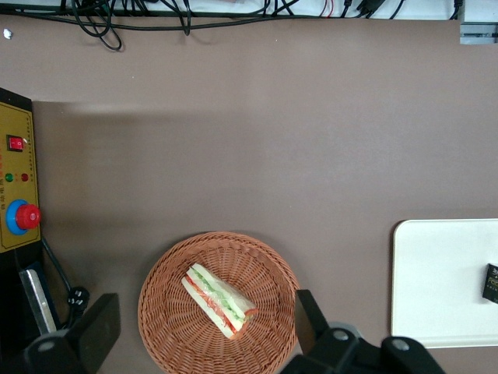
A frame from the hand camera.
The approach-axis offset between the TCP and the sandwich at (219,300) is 30.2 cm.
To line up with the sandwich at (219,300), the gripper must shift left.
